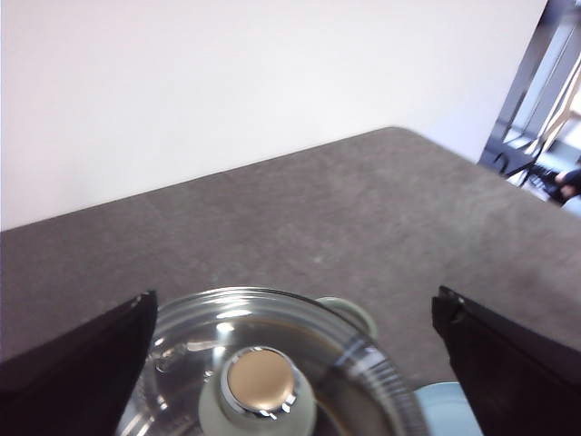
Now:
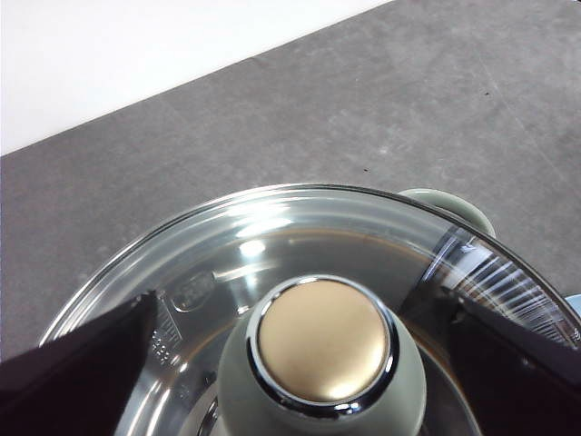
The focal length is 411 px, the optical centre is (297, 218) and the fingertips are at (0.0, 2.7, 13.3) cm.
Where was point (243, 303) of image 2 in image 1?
[208, 368]
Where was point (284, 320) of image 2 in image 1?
[243, 369]
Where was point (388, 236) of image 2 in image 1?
[309, 328]
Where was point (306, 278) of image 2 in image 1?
[256, 347]
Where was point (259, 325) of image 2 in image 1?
[229, 371]
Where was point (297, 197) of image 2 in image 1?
[253, 296]
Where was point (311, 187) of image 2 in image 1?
[262, 290]
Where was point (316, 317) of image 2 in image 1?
[260, 369]
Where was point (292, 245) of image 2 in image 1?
[247, 329]
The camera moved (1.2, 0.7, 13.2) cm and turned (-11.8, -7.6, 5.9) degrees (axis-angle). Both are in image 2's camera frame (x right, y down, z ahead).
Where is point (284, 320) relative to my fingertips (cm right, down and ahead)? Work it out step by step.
Match in image 1: (243, 369)
Lens distortion: small
With the camera's turn undone = (243, 369) rotated by (11.8, 7.6, -5.9) degrees = (310, 280)
Disparity in y = 280 - 320 = -40 px
Pixels from centre = 280 - 218 = 62 px
Depth = (focal length * move down - pixels from centre * move ahead) / disparity = (411 * 0.7 - 62 * 13.2) / (-40) = (287.7 - 818.4) / (-40) = -530.7 / (-40) = 13.3 cm
Right of the camera = (x - centre x) * depth / focal length = (284 - 297) * 13.3 / 411 = -0.4 cm
Down from the camera = (y - centre y) * depth / focal length = (320 - 218) * 13.3 / 411 = 3.3 cm
From the fingertips = (right, down, depth) - fingertips = (-0.4, 3.3, 13.3) - (0.0, 2.7, 13.3) = (-0.4, 0.6, 0.0) cm
Between the fingers? yes
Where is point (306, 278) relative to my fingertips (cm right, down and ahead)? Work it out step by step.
Match in image 1: (256, 347)
Lens distortion: small
With the camera's turn undone = (256, 347) rotated by (11.8, 7.6, -5.9) degrees = (320, 259)
Disparity in y = 259 - 278 = -19 px
Pixels from centre = 259 - 218 = 41 px
Depth = (focal length * move down - pixels from centre * move ahead) / disparity = (411 * 0.7 - 41 * 13.2) / (-19) = (287.7 - 541.2) / (-19) = -253.5 / (-19) = 13.3 cm
Right of the camera = (x - centre x) * depth / focal length = (306 - 297) * 13.3 / 411 = 0.3 cm
Down from the camera = (y - centre y) * depth / focal length = (278 - 218) * 13.3 / 411 = 1.9 cm
From the fingertips = (right, down, depth) - fingertips = (0.3, 1.9, 13.3) - (0.0, 2.7, 13.3) = (0.3, -0.8, 0.0) cm
Between the fingers? yes
